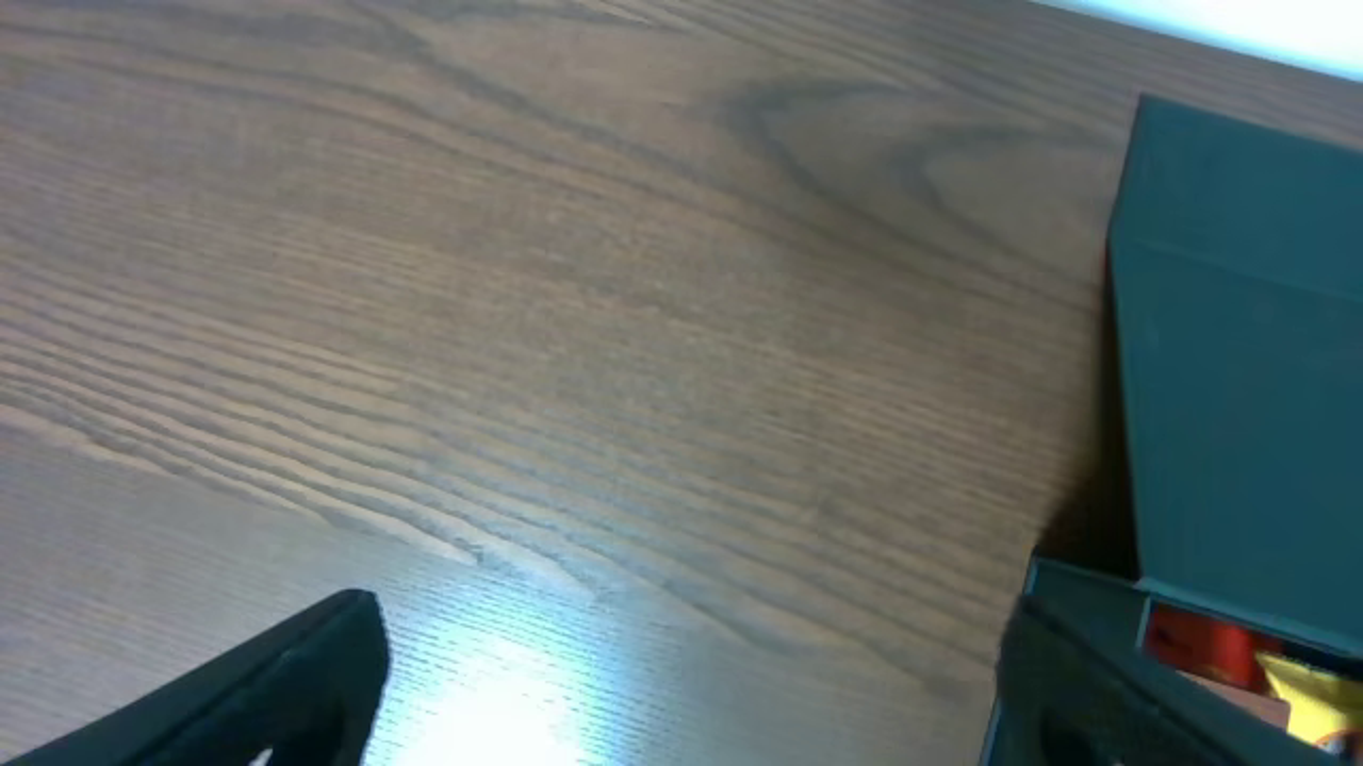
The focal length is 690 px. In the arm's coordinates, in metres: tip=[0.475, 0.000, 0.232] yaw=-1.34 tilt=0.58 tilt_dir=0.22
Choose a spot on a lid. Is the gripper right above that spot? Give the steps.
Lid: pixel (1238, 220)
Spot straight below the gripper: (678, 515)
Offset right in the image: about 0.280 m
Offset up in the image: about 0.150 m
Image right, in the arm's axes = (cos(yaw), sin(yaw)) = (cos(-1.34), sin(-1.34)) = (0.229, -0.973)
Image up, in the arm's axes = (-sin(yaw), cos(yaw)) = (0.973, 0.229)
Move = offset right * image right + offset up * image up = 0.280 * (0.229, -0.973) + 0.150 * (0.973, 0.229) = (0.210, -0.238) m
Goal = tip + move = (0.475, 0.000) + (0.210, -0.238) = (0.685, -0.238) m
Distance to move = sqrt(0.210^2 + (-0.238)^2) = 0.317 m
Lined up (within 0.02 m)? 0.317 >= 0.02, so no
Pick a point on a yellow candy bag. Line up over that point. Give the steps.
Yellow candy bag: pixel (1323, 694)
Spot straight below the gripper: (678, 515)
Offset right in the image: about 0.271 m
Offset up in the image: about -0.069 m
Image right, in the arm's axes = (cos(yaw), sin(yaw)) = (cos(-1.34), sin(-1.34)) = (0.229, -0.973)
Image up, in the arm's axes = (-sin(yaw), cos(yaw)) = (0.973, 0.229)
Move = offset right * image right + offset up * image up = 0.271 * (0.229, -0.973) + (-0.069) * (0.973, 0.229) = (-0.005, -0.279) m
Goal = tip + move = (0.475, 0.000) + (-0.005, -0.279) = (0.470, -0.279) m
Distance to move = sqrt((-0.005)^2 + (-0.279)^2) = 0.279 m
Lined up already (within 0.02 m)? 0.279 >= 0.02, so no
